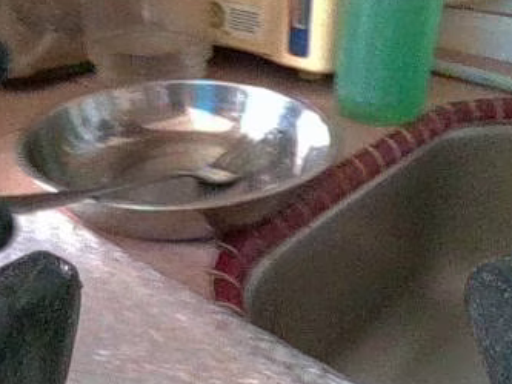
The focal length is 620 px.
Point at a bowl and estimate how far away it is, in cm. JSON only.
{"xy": [157, 131], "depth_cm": 36.9}
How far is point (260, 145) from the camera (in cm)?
34.7
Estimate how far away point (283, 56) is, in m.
0.435
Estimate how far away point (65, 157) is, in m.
0.338
